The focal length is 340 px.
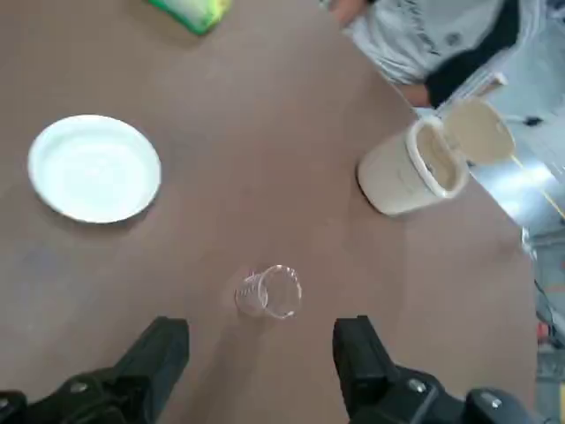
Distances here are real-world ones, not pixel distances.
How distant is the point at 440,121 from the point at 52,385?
628 millimetres

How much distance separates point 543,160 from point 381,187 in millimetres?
2433

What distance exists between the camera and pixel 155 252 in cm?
39.9

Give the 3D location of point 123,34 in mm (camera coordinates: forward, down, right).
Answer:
(456, -245, -219)

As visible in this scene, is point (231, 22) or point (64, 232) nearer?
point (64, 232)

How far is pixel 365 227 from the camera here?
59.9 cm

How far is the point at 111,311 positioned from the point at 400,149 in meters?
0.45

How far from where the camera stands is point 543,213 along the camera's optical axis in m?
2.58

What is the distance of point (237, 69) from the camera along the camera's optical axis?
1.794ft

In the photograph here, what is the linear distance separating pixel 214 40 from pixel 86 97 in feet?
0.74

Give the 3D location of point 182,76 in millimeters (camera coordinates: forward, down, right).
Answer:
(488, -200, -148)

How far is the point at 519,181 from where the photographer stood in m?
2.48

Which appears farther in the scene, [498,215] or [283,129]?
[498,215]

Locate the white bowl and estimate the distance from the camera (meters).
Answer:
(94, 169), 0.359 meters

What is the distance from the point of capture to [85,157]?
0.36 metres

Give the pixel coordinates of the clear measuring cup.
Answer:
(269, 292)

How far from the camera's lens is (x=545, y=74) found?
204.9 cm

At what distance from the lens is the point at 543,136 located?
2.26m

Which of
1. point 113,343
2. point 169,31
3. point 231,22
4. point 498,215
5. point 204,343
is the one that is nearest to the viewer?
point 113,343
